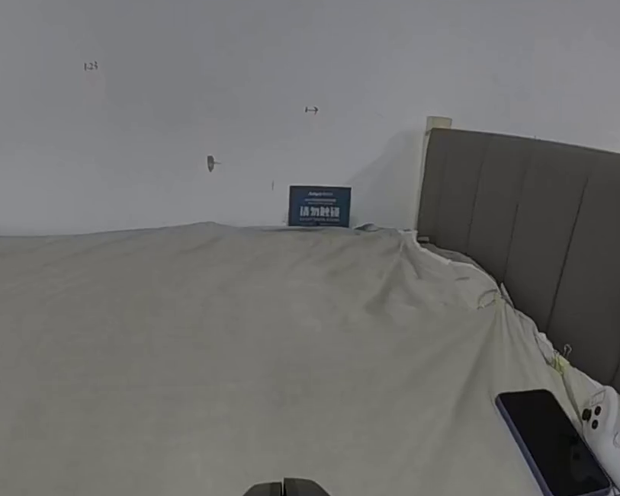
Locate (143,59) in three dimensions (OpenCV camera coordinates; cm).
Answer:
(-43.9, -51.8, 105.3)

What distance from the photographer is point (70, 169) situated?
1098mm

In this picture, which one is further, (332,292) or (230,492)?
(332,292)

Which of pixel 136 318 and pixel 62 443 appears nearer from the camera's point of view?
pixel 62 443

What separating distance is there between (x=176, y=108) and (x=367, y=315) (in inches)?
31.59

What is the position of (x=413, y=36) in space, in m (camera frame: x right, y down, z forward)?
(0.299, -0.614, 1.143)

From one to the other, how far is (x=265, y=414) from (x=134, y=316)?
29.7cm

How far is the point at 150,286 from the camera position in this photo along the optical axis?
724 mm

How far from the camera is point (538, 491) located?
1.090 ft

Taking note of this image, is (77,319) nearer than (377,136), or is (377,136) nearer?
(77,319)

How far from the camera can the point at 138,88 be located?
107.3cm

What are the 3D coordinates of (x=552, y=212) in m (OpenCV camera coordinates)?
(0.377, -0.062, 0.611)

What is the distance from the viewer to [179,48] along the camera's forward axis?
1062mm

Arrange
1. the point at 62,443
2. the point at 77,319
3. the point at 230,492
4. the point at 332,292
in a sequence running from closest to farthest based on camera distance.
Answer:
1. the point at 230,492
2. the point at 62,443
3. the point at 77,319
4. the point at 332,292

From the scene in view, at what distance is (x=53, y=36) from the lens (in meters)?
0.983

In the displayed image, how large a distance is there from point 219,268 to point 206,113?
0.515 metres

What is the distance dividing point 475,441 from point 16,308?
0.695 meters

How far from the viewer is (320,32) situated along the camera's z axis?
1.107 meters

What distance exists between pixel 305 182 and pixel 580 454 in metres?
0.993

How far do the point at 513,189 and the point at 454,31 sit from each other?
69.0 centimetres

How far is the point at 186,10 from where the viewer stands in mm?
1033

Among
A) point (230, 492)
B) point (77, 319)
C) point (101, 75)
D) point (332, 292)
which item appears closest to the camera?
point (230, 492)

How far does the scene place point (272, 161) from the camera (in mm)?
1193
